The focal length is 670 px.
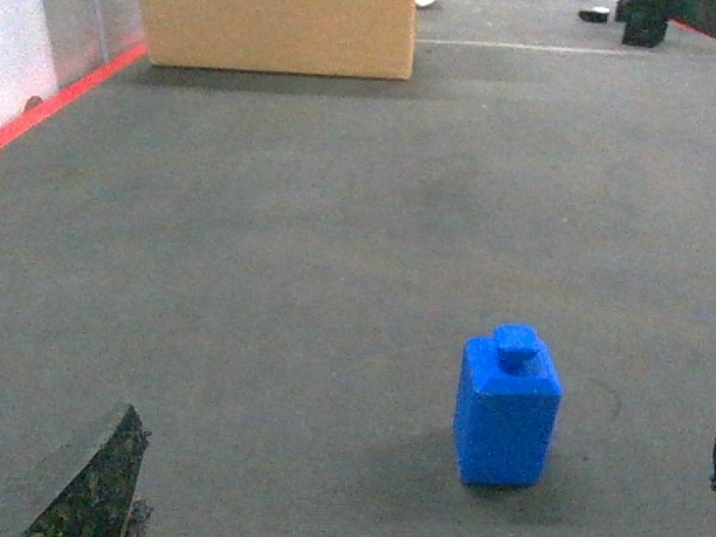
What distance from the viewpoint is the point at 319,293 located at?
54.7 cm

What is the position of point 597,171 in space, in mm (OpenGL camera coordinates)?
(293, 119, -811)

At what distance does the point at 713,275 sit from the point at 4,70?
90.3cm

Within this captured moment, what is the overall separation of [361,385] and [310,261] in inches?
6.94

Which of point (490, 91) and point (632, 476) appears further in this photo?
point (490, 91)

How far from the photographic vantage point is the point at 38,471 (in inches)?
3.33

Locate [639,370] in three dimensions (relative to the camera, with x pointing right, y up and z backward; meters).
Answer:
(0.198, -0.072, -0.462)

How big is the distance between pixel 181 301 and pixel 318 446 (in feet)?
0.649

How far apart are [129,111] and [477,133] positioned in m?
0.491

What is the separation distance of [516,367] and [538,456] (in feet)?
0.180

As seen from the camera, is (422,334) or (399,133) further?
(399,133)

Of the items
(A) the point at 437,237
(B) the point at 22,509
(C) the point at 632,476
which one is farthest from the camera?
(A) the point at 437,237

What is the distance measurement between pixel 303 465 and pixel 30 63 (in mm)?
843

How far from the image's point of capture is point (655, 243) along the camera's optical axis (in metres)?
0.643

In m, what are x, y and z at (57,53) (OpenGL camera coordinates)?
(-0.463, 0.332, -1.053)

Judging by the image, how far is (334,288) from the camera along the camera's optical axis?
55.6 centimetres

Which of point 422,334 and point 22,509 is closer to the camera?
point 22,509

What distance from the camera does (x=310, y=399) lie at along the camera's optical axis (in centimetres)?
43.3

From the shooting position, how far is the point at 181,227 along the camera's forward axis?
0.651m

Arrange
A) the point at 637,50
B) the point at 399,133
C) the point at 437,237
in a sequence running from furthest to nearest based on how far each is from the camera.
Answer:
1. the point at 637,50
2. the point at 399,133
3. the point at 437,237

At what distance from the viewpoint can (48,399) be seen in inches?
16.96

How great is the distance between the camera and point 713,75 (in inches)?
50.72

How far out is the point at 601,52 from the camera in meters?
1.451
